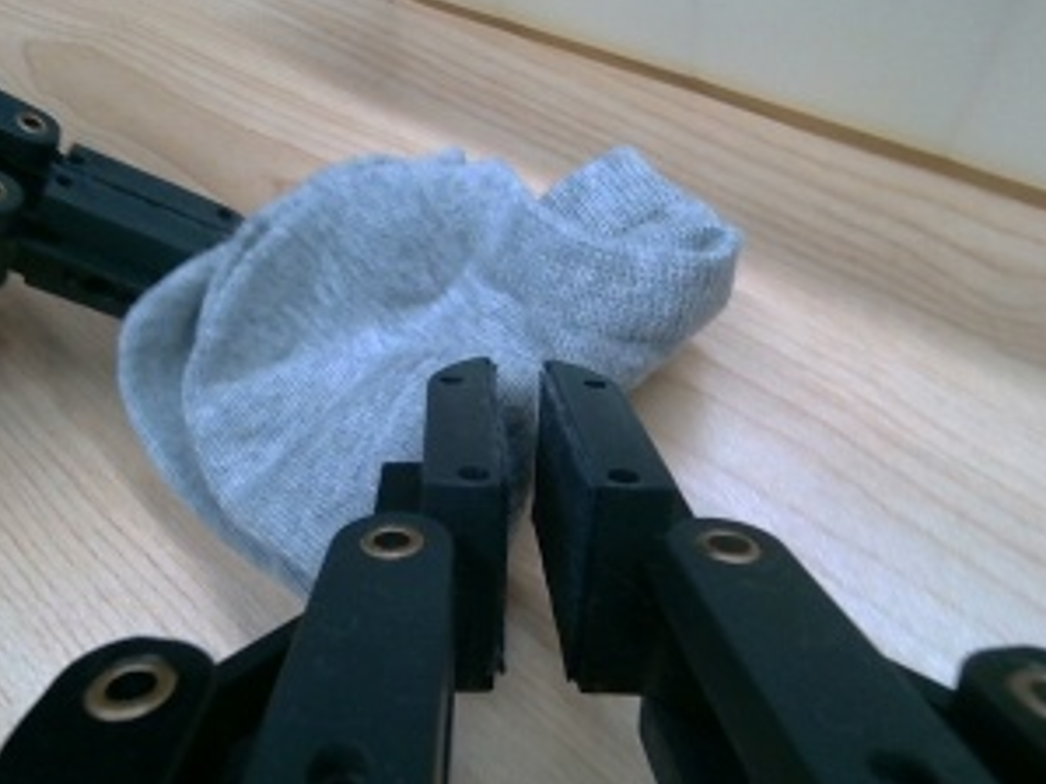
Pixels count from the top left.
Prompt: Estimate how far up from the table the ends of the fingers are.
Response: 19 millimeters

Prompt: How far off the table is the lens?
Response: 116 millimeters

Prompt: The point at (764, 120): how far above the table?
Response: 0 millimeters

